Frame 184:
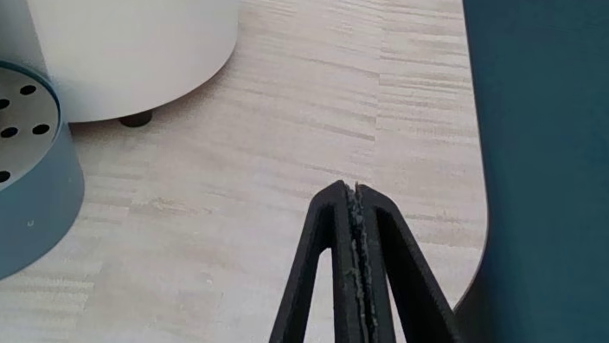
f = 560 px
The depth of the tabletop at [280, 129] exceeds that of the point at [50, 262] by 0.088m.
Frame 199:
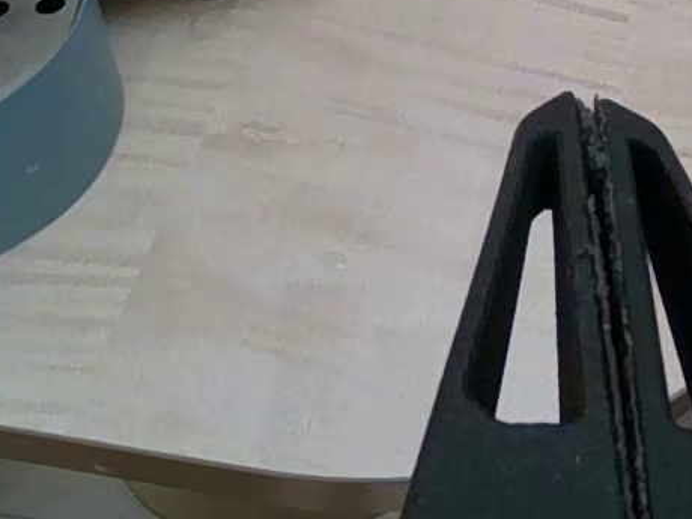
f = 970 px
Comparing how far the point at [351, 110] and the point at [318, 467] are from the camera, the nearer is the point at [318, 467].
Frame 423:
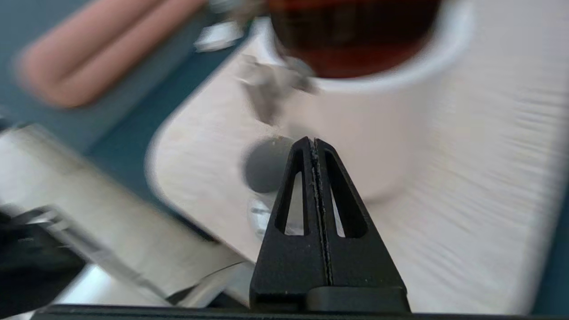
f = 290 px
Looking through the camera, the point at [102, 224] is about 1.469m away.
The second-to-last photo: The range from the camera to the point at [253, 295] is 0.278m.
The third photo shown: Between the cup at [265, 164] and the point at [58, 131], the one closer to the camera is the cup at [265, 164].
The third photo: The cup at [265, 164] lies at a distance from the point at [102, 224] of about 1.515m.
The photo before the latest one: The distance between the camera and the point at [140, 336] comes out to 0.272m.
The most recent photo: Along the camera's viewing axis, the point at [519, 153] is 0.421m out.
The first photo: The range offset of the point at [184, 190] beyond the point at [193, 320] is 0.057m.
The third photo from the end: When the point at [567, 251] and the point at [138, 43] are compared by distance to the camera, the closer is the point at [138, 43].
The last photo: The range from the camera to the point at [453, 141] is 0.452m.
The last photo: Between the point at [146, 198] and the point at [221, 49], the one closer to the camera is the point at [146, 198].
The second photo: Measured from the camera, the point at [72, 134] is 0.285m away.
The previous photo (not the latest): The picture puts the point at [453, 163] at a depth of 0.302m.
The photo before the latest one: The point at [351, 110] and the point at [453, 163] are 0.039m apart.
